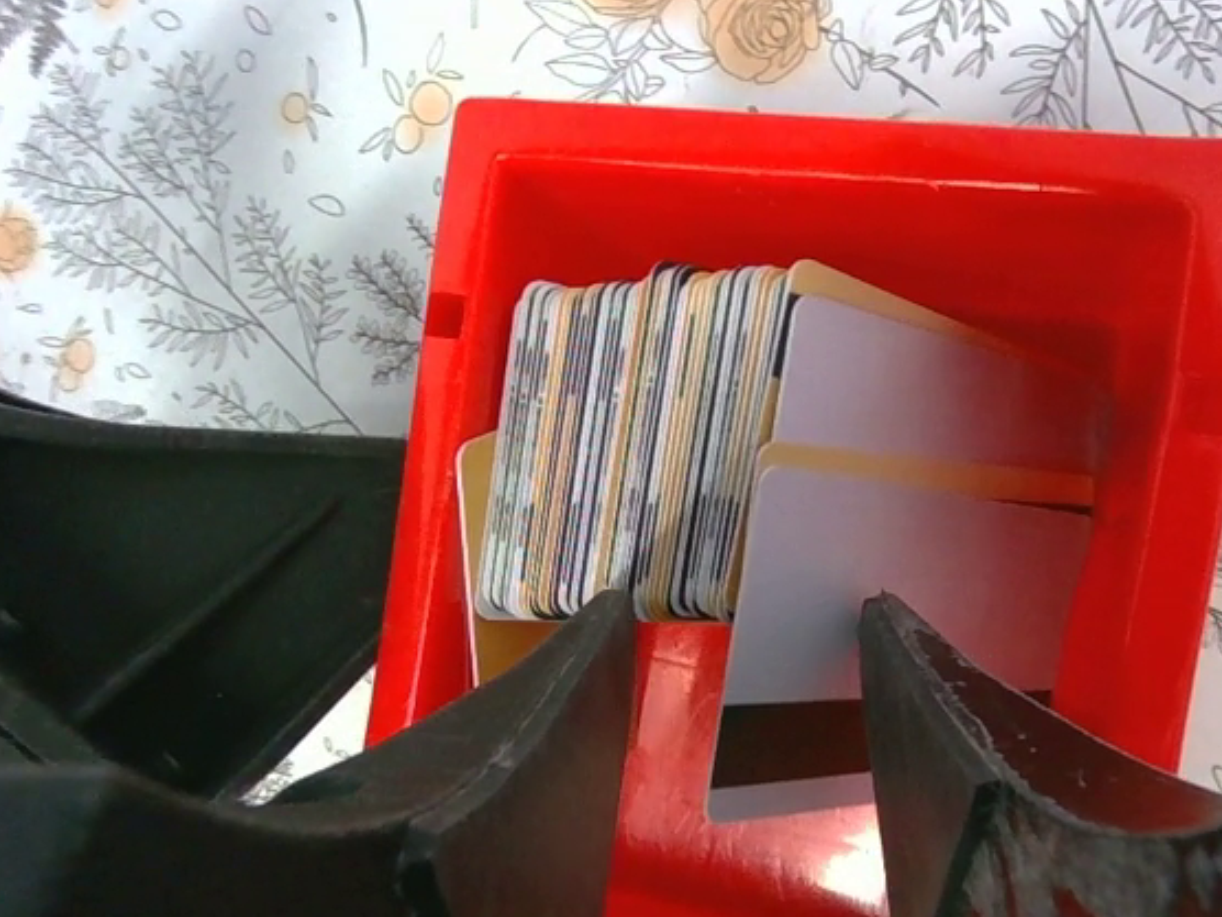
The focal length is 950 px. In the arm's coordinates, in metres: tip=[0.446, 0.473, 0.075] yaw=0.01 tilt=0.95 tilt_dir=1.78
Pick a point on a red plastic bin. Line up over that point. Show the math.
Red plastic bin: at (1152, 196)
Going straight down, the gripper lands at: (746, 609)
Gap right in the picture ≈ 0.060 m
Gap up in the picture ≈ 0.058 m
Picture right, in the arm's axes = (cos(yaw), sin(yaw)) = (cos(0.01), sin(0.01)) = (1.000, 0.010)
Picture up, in the arm's axes = (-sin(yaw), cos(yaw)) = (-0.010, 1.000)
Move = gap right * picture right + gap up * picture up = 0.060 * (1.000, 0.010) + 0.058 * (-0.010, 1.000) = (0.059, 0.059) m
Goal = tip + move = (0.446, 0.473) + (0.059, 0.059) = (0.505, 0.532) m
Distance to move = sqrt(0.059^2 + 0.059^2) = 0.083 m
Lined up before moving (within 0.02 m)? 0.083 >= 0.02, so no
